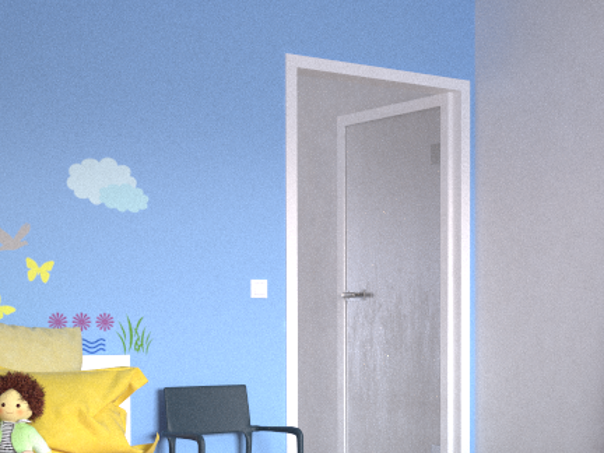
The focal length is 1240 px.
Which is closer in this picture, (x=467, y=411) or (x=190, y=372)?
(x=190, y=372)

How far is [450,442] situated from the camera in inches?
237

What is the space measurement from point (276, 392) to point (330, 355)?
5.77 ft

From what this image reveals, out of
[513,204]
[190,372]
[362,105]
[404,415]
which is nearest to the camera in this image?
[190,372]

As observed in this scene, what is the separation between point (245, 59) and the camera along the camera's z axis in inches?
217

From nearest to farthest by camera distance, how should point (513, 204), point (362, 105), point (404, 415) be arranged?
point (513, 204) < point (404, 415) < point (362, 105)

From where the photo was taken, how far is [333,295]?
7210 millimetres

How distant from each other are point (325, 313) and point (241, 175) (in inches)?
78.7

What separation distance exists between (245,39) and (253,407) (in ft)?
5.23

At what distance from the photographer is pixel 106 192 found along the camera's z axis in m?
5.15

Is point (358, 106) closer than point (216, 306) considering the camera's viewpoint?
No

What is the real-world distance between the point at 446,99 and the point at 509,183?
0.56 meters

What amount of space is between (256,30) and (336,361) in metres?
2.31

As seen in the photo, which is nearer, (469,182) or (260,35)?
(260,35)

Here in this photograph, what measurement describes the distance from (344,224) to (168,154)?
1.73 m

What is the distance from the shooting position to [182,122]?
17.5 ft

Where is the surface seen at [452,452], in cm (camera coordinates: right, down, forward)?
(74, 111, 601)

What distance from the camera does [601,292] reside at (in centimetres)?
530

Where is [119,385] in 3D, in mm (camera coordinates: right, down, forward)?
(-644, 564, 4438)

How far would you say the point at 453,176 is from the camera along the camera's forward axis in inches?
241

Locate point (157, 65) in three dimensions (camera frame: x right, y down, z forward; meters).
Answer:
(-0.59, -0.66, 5.30)

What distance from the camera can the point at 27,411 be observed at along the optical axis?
4069mm

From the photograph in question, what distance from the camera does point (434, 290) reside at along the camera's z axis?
6.17 metres
